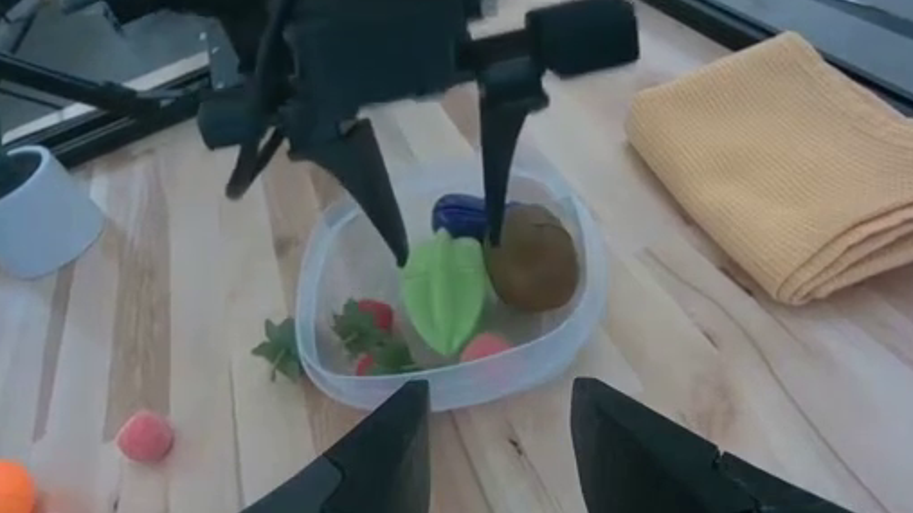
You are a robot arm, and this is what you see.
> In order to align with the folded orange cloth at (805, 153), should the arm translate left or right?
Should be right.
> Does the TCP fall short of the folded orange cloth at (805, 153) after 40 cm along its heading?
No
